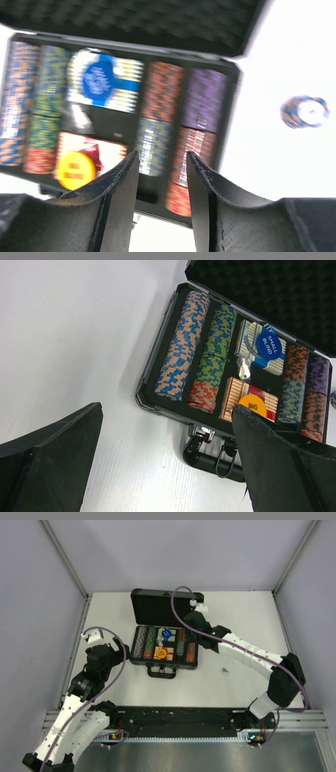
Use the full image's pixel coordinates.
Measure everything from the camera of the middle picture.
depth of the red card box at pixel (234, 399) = 335 mm
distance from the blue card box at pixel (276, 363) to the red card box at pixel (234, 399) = 109 mm
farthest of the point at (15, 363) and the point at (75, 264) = the point at (75, 264)
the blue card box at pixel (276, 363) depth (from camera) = 376 mm
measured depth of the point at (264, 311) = 389 mm
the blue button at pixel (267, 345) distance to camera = 360 mm
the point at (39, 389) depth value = 306 mm
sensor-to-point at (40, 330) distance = 321 mm
